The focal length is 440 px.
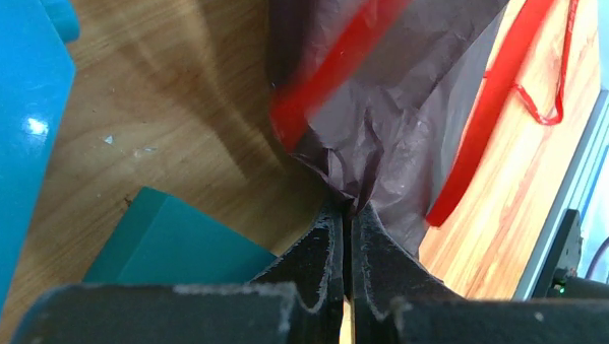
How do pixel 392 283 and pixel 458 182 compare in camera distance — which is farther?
pixel 458 182

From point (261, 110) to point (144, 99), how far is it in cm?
3.4

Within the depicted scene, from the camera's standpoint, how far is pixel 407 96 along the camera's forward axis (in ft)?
0.469

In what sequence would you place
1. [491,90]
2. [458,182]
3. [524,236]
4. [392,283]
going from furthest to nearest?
[524,236] > [491,90] > [458,182] > [392,283]

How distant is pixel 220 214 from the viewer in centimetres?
12.4

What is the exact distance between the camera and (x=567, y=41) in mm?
347

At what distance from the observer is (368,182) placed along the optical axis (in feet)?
0.444

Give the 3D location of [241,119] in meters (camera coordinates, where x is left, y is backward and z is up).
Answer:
(0.017, -0.124, 0.015)

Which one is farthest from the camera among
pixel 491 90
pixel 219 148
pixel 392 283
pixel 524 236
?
pixel 524 236

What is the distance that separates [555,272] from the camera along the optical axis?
1.203ft

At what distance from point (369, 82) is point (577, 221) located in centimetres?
38.5

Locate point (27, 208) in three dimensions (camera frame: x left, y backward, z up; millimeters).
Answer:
(37, -63, -5)

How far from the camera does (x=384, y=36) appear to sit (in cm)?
13.3

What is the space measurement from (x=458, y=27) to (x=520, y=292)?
259mm

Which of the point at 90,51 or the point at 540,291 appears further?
the point at 540,291

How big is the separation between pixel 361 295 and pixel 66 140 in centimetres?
6.7

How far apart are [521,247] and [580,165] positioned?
18.6 cm

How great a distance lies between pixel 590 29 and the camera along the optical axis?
1.333 feet

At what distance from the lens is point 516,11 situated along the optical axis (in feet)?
0.856

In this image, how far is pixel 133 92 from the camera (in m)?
0.103

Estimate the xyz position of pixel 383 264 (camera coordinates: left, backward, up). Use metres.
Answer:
(-0.016, -0.088, -0.018)

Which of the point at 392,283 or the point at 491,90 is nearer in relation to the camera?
the point at 392,283

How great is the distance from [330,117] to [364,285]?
0.061 m
